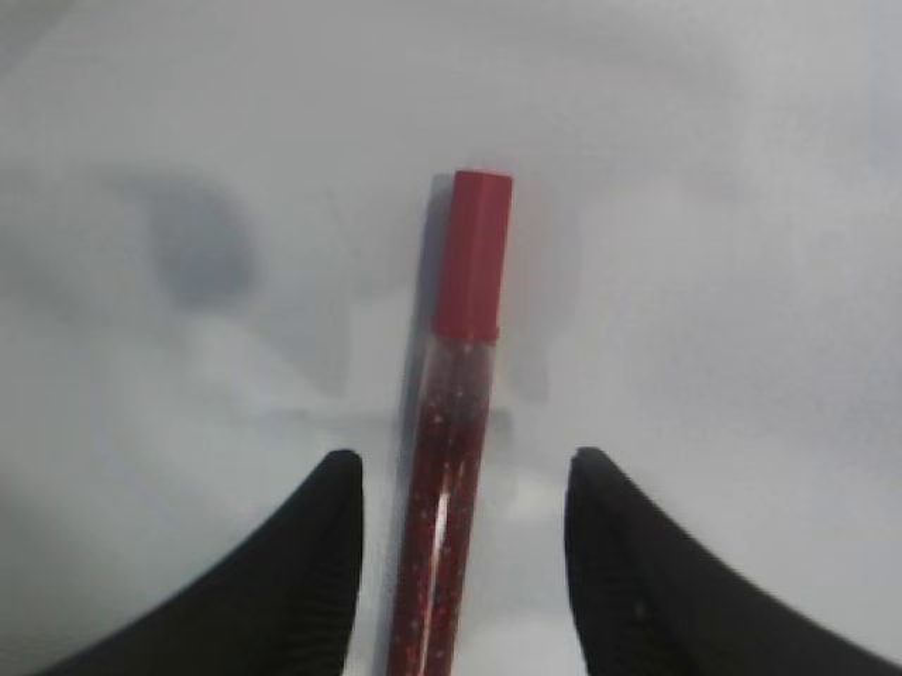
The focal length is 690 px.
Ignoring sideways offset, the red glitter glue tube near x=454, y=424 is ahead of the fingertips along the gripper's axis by 0.021 m.
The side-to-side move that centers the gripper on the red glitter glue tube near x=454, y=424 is 0.002 m to the left.
